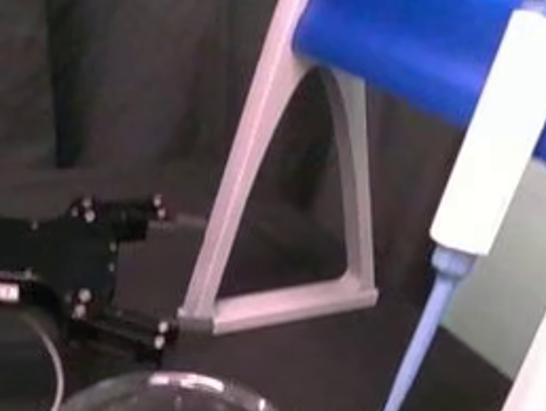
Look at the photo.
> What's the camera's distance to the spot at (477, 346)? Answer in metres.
1.064
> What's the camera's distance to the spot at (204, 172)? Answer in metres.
0.923
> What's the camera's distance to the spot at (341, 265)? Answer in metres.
0.740
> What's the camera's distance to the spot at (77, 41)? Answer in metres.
0.855
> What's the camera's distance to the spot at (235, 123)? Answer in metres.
0.960
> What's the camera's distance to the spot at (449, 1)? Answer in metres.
0.435
